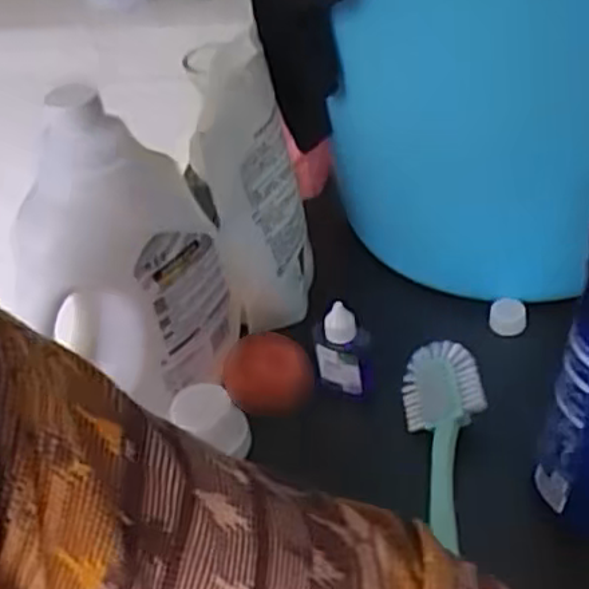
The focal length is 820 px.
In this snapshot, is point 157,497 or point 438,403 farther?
point 438,403

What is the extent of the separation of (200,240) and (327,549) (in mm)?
334

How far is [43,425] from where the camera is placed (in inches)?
9.03

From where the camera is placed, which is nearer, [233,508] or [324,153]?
[233,508]

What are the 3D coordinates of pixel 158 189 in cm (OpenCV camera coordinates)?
(-8.8, -6.9, 54.1)

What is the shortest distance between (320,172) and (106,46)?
345 millimetres

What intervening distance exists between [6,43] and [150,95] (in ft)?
0.707

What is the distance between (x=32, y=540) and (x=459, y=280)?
0.592 m

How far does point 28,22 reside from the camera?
1.031 meters

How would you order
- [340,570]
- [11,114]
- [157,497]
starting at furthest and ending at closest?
[11,114] > [340,570] > [157,497]

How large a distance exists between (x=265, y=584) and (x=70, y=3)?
89.1cm

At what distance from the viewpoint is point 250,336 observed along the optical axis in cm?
70.3

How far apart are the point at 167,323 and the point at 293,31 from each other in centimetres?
21.9

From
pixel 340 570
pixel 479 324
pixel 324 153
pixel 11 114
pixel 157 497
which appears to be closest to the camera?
pixel 157 497

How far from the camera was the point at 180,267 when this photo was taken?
1.858 ft

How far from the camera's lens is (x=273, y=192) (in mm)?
641

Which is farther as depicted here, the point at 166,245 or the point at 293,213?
the point at 293,213

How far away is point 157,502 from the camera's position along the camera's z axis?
0.806 ft

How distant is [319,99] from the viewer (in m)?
0.625

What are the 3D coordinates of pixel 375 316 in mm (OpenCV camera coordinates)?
(74, 20, 742)

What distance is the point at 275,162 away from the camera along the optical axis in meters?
0.626

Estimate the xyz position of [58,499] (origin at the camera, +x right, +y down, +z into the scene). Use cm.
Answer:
(-6.3, 5.5, 22.7)

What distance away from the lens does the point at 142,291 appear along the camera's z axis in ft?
1.807
